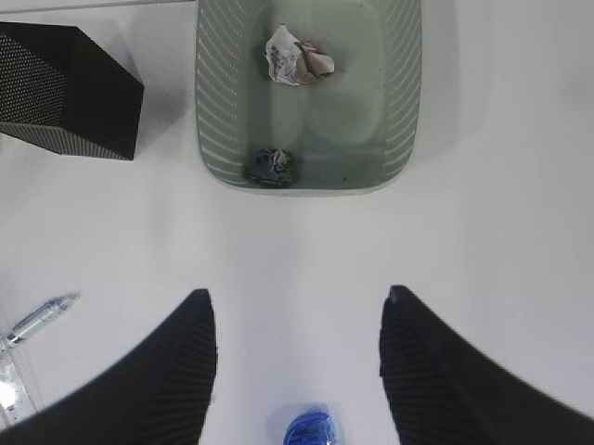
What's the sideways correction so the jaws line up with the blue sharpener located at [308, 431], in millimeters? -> 13 mm to the right
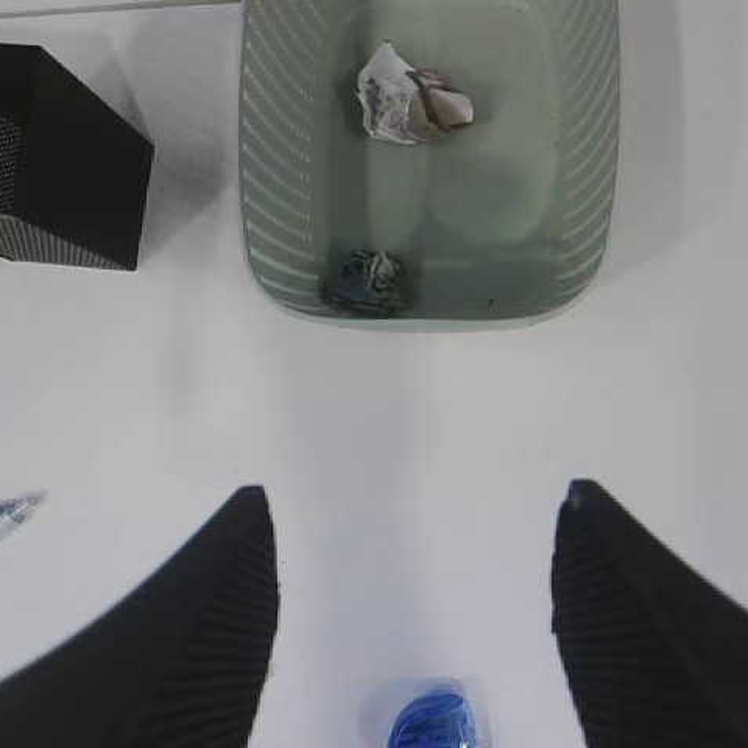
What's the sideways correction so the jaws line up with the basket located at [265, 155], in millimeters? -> 60 mm to the left
